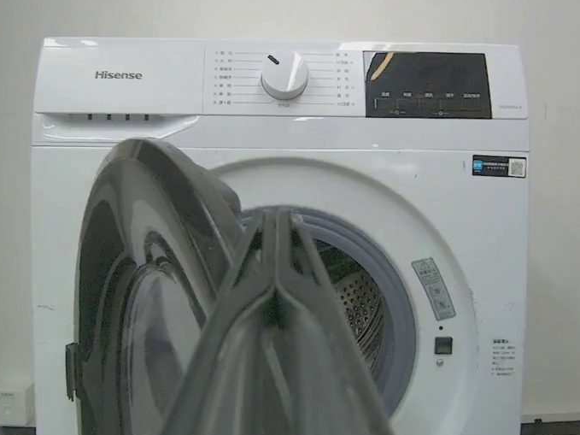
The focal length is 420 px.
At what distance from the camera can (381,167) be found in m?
0.50

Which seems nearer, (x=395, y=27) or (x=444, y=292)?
(x=444, y=292)

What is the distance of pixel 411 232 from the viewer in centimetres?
51.6

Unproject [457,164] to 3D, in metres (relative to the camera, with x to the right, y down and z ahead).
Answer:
(0.197, -0.063, 0.496)

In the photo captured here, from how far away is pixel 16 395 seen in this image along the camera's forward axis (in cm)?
104.5

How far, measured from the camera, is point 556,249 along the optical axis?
1060 millimetres

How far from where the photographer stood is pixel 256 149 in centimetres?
50.3

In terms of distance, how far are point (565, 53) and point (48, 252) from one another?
118.6 cm

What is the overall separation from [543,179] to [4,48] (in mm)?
1370

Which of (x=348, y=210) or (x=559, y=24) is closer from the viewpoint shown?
(x=348, y=210)

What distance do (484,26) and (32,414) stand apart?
4.897 feet

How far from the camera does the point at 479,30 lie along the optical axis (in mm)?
994

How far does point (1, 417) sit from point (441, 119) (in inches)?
49.20

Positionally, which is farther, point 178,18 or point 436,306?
point 178,18

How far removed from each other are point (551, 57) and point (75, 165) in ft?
3.58

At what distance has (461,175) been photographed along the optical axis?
49.6cm

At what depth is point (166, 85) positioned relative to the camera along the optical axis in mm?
505

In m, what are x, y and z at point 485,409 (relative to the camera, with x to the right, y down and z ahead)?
(0.239, 0.237, 0.522)

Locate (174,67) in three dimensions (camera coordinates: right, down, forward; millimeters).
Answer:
(-145, -186, 507)

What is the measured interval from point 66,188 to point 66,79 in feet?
0.45

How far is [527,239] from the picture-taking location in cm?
50.6
